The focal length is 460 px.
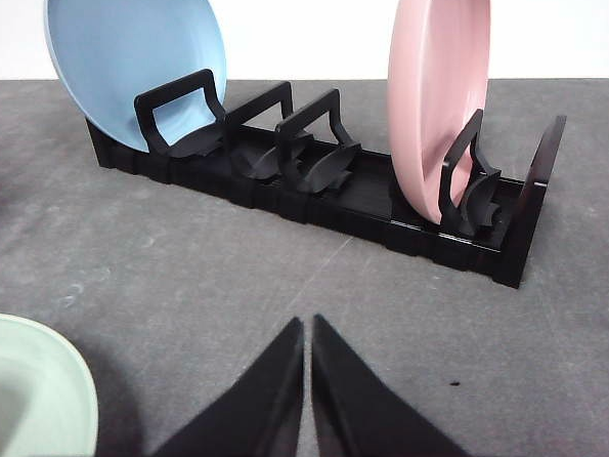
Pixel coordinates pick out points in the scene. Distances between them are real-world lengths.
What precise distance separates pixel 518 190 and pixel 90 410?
352 mm

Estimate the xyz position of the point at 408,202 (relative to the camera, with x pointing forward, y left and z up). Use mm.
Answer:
(303, -69, 17)

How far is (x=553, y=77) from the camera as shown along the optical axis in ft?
2.212

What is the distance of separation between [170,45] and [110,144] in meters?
0.123

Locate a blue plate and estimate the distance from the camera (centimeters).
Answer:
[134,48], 44.8 centimeters

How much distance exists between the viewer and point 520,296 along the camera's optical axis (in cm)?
30.3

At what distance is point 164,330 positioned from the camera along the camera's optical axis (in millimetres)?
284

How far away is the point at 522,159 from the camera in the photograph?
0.464 m

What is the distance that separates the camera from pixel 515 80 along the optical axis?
0.666m

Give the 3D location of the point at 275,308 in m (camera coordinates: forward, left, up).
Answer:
(0.298, 0.018, -0.052)

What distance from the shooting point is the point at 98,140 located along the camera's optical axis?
0.452 m

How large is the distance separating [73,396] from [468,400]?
7.88 inches

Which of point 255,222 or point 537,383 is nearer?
point 537,383

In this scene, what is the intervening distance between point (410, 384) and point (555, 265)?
153 mm

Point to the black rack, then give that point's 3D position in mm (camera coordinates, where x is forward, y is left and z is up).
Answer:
[317, 181], at (391, -11, 40)

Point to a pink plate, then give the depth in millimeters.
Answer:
(435, 90), 363 millimeters

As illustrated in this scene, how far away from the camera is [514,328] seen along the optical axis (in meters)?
0.280

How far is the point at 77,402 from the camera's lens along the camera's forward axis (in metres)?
0.230

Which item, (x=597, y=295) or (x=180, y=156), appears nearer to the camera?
(x=597, y=295)

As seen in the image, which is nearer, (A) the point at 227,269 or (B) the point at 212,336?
(B) the point at 212,336
